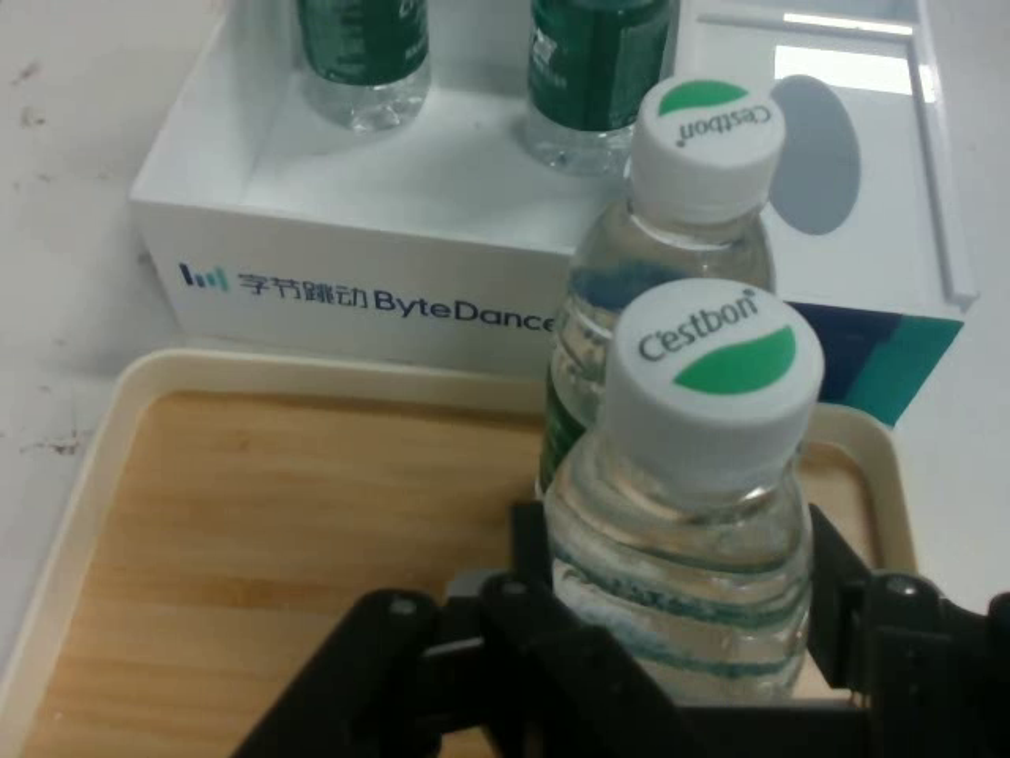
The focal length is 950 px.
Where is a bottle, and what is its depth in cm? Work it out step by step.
Position in the image: (366, 46)
Edge pixels: (310, 66), (428, 66)
Size in the image = 428 - 310 = 118 px
Real size ≈ 5.7 cm
Distance from the camera = focal length × real size / size in the image = 950 × 5.7 / 118 = 45.9 cm
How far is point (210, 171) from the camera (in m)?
0.411
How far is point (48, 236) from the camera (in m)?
0.441
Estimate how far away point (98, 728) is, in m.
0.317
